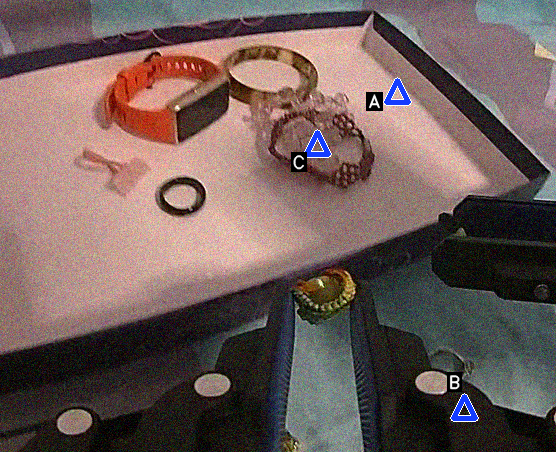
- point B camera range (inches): 3
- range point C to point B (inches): 7
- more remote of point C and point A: point A
